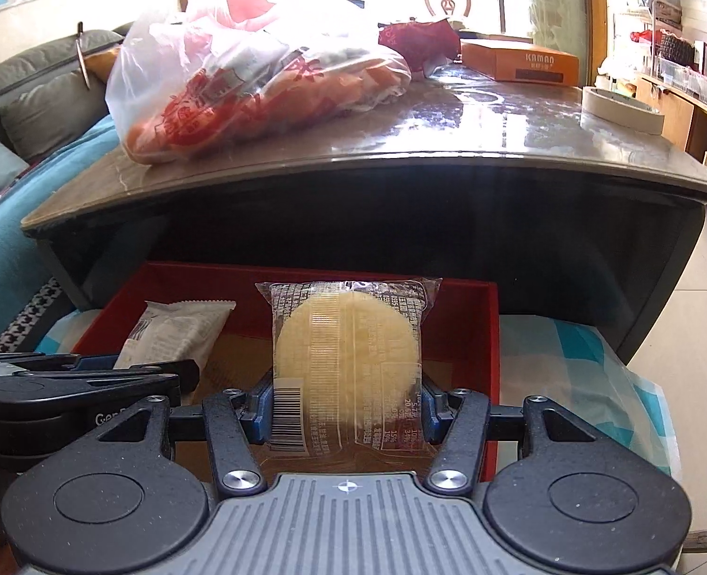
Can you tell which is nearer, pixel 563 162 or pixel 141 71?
pixel 563 162

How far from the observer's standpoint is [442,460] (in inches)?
2.48

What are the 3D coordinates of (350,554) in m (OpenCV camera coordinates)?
(0.000, 0.038, 0.039)

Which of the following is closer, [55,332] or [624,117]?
[624,117]

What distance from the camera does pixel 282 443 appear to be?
0.345ft

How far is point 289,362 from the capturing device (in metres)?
0.113

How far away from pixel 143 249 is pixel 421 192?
0.228m

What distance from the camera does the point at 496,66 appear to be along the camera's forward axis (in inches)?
13.66

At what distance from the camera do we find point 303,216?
0.714 ft

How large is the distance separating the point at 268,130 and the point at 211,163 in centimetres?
4.7

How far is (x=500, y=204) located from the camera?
0.194 meters

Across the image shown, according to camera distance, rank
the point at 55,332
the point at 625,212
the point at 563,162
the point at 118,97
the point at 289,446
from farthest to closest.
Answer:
the point at 55,332 > the point at 118,97 > the point at 625,212 > the point at 563,162 > the point at 289,446

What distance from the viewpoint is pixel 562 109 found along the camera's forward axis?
0.248 metres

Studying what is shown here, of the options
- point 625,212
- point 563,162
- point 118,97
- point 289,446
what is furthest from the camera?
point 118,97

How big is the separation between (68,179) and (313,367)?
19.83 inches

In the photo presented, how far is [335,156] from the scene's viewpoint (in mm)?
186

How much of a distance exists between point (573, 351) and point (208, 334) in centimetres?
25.0

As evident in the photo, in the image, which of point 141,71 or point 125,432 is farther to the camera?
point 141,71

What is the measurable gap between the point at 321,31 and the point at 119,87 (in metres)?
0.181

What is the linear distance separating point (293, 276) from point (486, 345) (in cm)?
12.7

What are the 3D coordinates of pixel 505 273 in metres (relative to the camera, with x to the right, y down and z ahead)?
(0.108, -0.010, 0.234)

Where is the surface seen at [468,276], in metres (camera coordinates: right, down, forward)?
(0.081, -0.008, 0.239)

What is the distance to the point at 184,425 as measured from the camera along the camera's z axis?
0.082m
